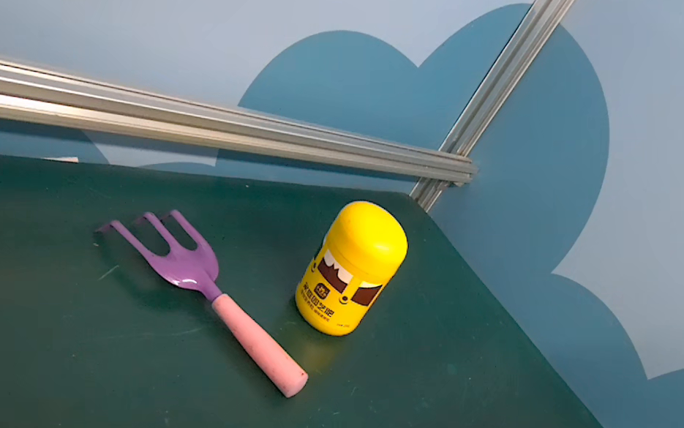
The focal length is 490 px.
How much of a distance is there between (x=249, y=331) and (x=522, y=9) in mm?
555

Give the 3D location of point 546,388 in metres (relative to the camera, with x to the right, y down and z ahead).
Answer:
(0.274, 0.216, 0.599)

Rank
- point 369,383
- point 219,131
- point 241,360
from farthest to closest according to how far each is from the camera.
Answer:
point 219,131 > point 369,383 > point 241,360

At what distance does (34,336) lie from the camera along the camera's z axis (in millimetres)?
343

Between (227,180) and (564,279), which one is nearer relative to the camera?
(227,180)

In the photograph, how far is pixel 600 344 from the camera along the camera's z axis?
64.7cm

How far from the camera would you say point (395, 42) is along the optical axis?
0.622 meters

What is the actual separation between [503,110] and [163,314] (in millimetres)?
573

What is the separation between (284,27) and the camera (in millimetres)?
538

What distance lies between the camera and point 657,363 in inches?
23.46

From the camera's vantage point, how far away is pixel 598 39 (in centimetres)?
67.8

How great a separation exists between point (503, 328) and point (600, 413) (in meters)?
0.190

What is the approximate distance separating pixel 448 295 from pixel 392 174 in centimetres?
19.2

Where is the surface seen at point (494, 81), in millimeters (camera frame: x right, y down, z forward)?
(225, -172, 745)

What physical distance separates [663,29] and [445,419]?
1.739 feet

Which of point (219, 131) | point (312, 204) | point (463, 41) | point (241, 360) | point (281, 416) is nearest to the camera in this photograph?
point (281, 416)

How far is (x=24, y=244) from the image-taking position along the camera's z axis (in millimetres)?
397

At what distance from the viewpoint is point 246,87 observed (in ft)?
1.816

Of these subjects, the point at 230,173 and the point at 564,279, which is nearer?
the point at 230,173

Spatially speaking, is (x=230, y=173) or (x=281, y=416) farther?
(x=230, y=173)

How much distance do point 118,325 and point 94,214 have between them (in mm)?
111

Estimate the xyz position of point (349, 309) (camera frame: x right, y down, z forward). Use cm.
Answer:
(0.8, 8.5, 45.1)

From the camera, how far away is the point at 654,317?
1.979ft
